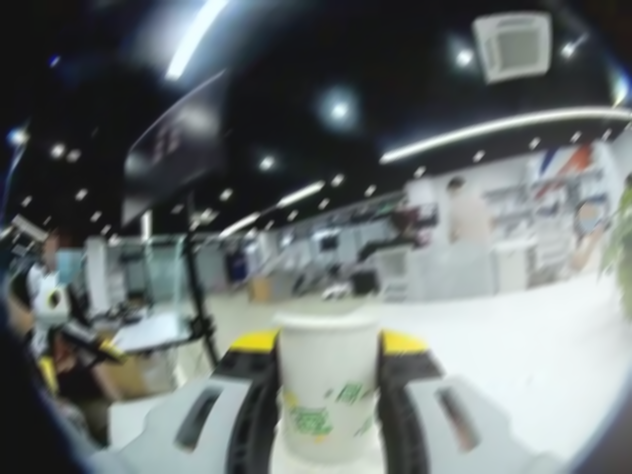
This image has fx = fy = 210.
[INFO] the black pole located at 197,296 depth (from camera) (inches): 22.4
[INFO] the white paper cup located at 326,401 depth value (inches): 3.0
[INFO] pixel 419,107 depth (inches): 90.4
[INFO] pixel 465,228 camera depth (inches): 71.4
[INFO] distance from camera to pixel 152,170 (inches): 18.5
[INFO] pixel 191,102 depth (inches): 16.9
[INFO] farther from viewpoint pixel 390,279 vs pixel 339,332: pixel 390,279
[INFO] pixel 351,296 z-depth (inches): 176.8
